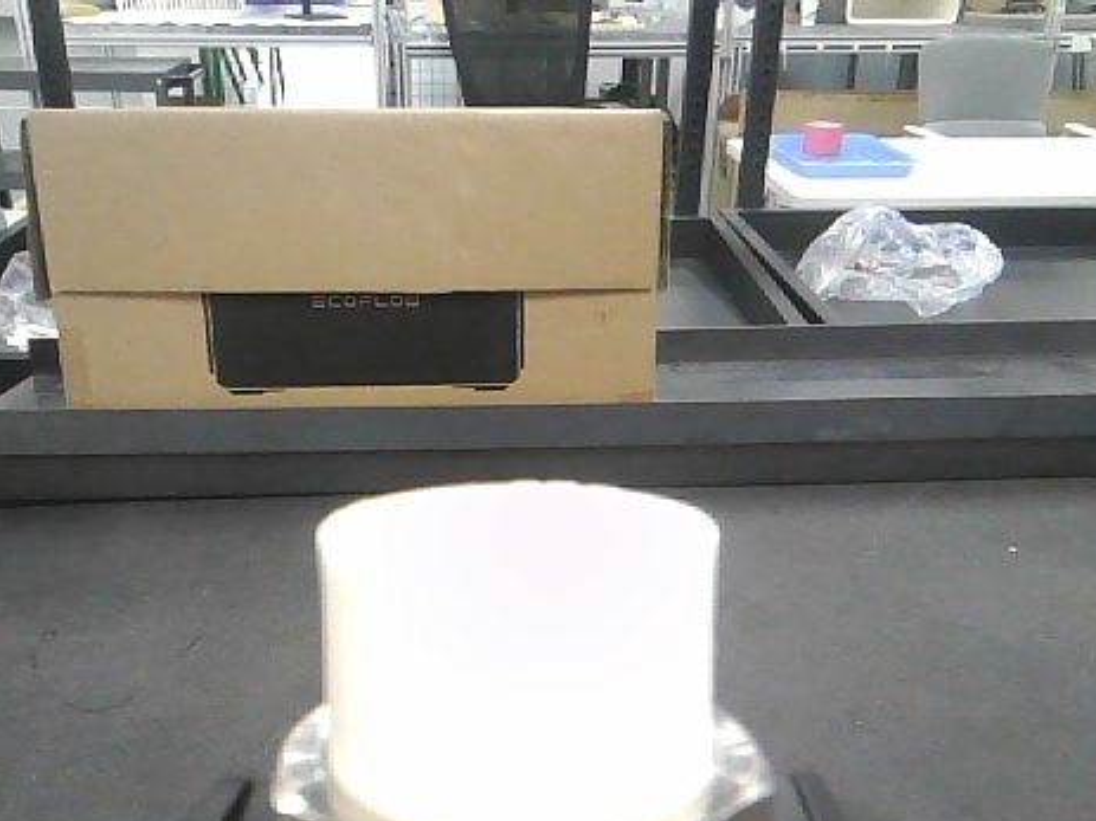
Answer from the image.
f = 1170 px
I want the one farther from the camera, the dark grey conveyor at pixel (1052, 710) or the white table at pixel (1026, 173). The white table.
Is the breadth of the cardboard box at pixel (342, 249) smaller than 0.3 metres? Yes.
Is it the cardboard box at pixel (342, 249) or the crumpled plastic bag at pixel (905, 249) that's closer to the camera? The cardboard box.
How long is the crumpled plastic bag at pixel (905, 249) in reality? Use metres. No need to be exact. 0.22 metres.
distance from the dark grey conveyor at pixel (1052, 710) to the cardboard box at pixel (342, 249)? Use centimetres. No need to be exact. 58 centimetres.
